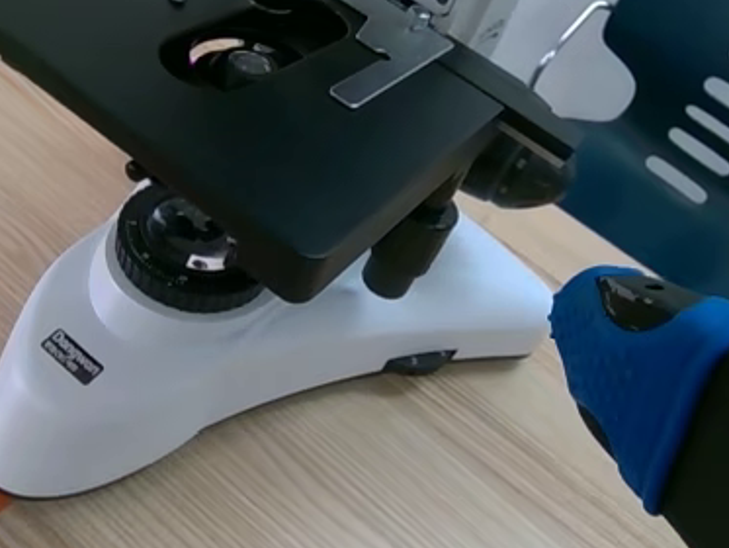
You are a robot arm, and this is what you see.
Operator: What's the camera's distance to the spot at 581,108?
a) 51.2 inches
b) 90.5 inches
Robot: a
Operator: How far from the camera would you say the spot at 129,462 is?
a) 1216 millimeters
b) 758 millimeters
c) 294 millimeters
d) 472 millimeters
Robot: c
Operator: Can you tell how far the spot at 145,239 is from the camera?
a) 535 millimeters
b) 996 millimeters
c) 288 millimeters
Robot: c
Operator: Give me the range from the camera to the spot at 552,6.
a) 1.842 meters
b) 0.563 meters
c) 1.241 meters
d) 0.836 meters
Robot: c
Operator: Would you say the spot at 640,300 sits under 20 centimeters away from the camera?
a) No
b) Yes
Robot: b
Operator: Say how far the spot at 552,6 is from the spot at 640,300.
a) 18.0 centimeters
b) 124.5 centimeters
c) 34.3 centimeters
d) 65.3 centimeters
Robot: b
